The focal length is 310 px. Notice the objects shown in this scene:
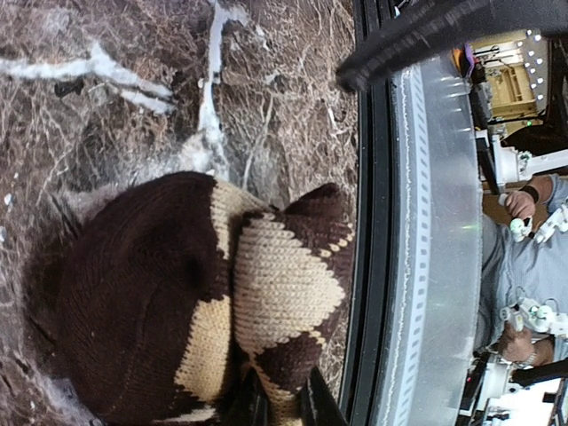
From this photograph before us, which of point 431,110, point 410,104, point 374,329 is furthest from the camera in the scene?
point 431,110

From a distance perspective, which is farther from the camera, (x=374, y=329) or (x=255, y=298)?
(x=374, y=329)

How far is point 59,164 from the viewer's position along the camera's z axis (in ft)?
0.20

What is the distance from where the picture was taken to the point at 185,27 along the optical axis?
89 mm

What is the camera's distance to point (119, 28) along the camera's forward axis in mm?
72

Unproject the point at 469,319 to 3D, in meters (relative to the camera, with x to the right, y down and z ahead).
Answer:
(0.330, 0.179, 0.428)

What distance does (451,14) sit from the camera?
0.04 meters

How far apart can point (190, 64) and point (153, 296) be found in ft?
0.24

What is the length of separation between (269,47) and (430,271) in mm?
224

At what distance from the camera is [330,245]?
8.1cm

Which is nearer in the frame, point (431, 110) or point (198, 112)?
point (198, 112)

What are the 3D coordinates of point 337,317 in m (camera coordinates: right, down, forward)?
(0.018, 0.030, 0.083)

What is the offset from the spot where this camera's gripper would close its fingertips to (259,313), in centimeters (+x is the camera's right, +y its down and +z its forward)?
(-0.6, -2.7, -1.6)

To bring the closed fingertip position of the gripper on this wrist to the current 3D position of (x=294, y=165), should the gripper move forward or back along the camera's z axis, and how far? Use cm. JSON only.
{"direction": "forward", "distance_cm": 3.5}

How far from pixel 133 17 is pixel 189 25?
0.070 feet

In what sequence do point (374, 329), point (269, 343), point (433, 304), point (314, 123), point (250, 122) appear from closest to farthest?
1. point (269, 343)
2. point (250, 122)
3. point (314, 123)
4. point (374, 329)
5. point (433, 304)

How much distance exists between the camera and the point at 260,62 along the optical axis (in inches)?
4.49

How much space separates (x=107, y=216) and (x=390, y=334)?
0.622 feet

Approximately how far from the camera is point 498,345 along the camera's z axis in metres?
0.66

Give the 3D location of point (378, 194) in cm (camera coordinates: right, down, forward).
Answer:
(6.2, -1.2, 18.0)

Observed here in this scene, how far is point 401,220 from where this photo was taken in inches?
7.93

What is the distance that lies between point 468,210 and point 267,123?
0.41 m

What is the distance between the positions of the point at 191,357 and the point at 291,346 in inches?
1.00

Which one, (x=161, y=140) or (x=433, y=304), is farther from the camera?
(x=433, y=304)

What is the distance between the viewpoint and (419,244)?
0.723 ft

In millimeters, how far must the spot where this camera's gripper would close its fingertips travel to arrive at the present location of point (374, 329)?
101

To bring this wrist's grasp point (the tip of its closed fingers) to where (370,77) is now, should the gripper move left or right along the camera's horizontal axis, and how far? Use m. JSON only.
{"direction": "right", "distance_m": 0.018}
